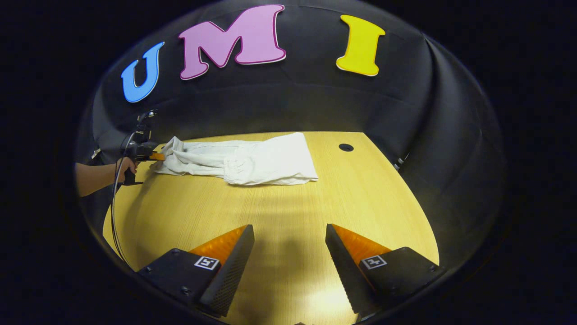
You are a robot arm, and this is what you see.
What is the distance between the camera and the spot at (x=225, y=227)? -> 10.1 inches.
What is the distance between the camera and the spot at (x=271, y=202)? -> 12.3 inches.
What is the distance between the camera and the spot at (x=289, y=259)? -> 8.0 inches.
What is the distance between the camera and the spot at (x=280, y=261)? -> 7.8 inches.
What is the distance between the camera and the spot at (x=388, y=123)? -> 19.3 inches.
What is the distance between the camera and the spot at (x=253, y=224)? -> 10.5 inches.
